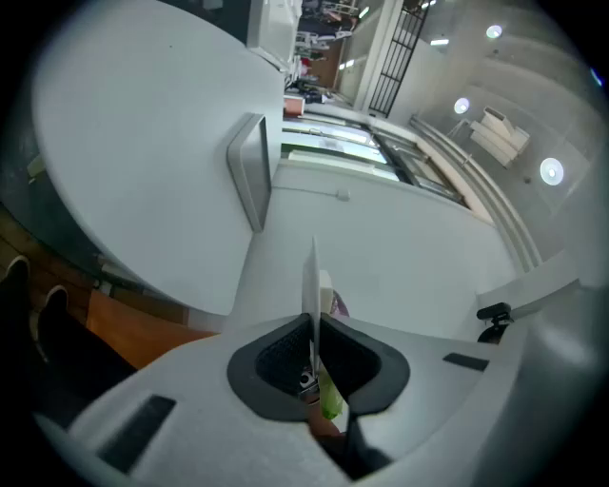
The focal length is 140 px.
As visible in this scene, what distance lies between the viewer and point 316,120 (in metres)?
2.58

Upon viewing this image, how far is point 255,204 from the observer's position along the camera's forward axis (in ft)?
1.73

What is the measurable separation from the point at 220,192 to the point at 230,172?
69 millimetres

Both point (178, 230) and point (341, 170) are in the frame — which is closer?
point (178, 230)

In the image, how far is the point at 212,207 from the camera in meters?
0.28

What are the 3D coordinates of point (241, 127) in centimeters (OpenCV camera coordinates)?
(-18.4, -32.0, 31.5)

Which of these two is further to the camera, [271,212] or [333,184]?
[333,184]

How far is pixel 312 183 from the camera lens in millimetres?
1031

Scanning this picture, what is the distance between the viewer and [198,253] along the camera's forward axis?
25.3 centimetres

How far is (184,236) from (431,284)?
3.948 feet

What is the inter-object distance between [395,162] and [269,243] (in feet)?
8.25

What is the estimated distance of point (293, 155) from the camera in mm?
1693

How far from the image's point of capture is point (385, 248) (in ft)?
2.76

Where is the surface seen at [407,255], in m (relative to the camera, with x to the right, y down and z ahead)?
(0.662, 0.081, 0.840)

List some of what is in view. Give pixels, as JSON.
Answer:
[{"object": "plate", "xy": [311, 284]}, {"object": "tray", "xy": [248, 171]}, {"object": "eggplant", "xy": [340, 306]}]

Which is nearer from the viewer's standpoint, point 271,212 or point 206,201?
point 206,201

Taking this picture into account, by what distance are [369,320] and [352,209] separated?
0.69 metres

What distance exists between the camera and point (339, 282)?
70.4 cm
